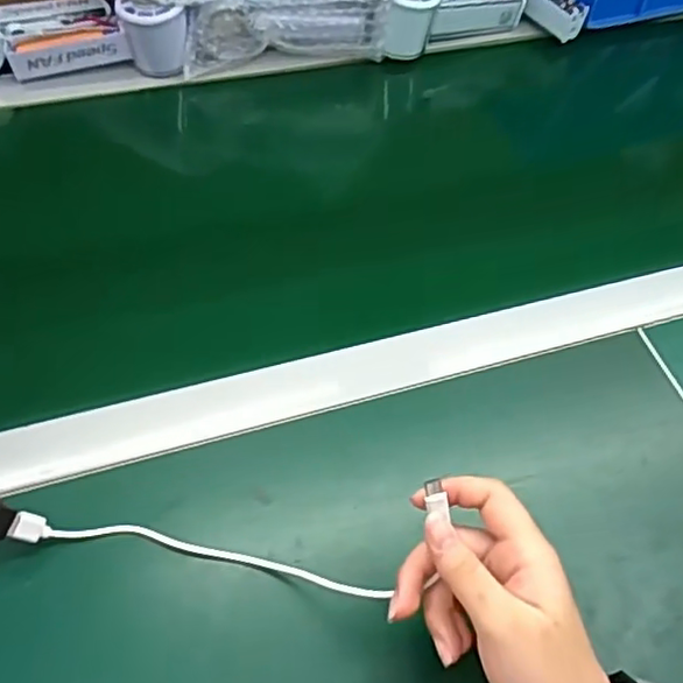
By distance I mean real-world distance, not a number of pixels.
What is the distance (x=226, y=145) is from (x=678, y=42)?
522 millimetres

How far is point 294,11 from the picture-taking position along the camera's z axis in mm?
590

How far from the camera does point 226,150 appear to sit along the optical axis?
744 mm

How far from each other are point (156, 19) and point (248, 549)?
431 millimetres

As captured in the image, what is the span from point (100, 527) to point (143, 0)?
1.372 feet

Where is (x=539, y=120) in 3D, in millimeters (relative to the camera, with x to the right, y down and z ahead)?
(229, -257, 821)

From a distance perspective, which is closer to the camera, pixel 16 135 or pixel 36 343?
pixel 16 135

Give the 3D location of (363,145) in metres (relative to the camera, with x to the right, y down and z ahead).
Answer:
(0.024, -0.222, 0.798)

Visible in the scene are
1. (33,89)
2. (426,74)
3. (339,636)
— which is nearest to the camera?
(339,636)

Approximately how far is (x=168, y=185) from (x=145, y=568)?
54.0cm

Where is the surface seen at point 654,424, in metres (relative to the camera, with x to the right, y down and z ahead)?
(0.203, 0.054, 0.463)

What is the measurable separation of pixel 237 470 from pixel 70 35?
0.40 m

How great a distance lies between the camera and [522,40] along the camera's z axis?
70.9 centimetres

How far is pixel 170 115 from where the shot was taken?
667mm

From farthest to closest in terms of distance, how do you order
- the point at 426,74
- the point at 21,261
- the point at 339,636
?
the point at 21,261 → the point at 426,74 → the point at 339,636

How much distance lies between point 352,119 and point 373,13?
0.430 feet

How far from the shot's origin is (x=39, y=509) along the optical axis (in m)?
0.39

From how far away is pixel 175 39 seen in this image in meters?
0.60

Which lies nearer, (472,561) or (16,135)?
(472,561)

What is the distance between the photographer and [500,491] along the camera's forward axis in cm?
33.8

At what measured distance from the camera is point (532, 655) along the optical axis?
300 mm

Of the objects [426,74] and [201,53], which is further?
[426,74]

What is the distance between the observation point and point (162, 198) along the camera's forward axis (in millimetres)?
830
